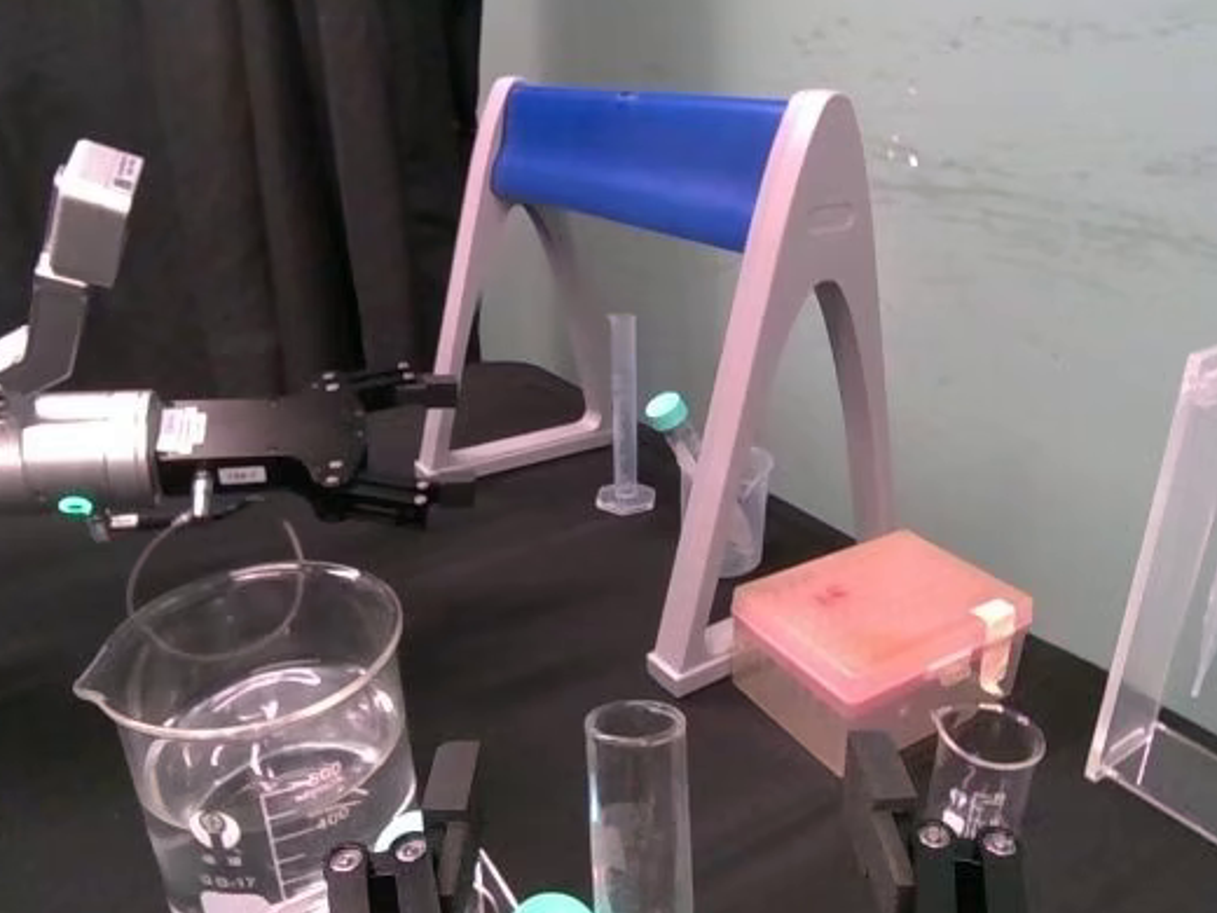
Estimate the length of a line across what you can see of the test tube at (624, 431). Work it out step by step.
Actual size ≈ 13.5 cm
Opposite edges: (624, 314), (624, 513)
Apparent size = 513 - 314 = 199 px
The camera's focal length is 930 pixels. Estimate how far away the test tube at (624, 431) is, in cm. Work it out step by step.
Distance from the camera = focal length * actual size / apparent size = 930 * 13.5 / 199 = 63.1 cm
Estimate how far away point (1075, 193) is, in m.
0.687
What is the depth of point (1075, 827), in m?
0.369
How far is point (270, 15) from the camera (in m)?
0.989
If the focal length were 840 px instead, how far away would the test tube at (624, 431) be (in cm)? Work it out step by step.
Distance from the camera = focal length * actual size / apparent size = 840 * 13.5 / 199 = 57.0 cm
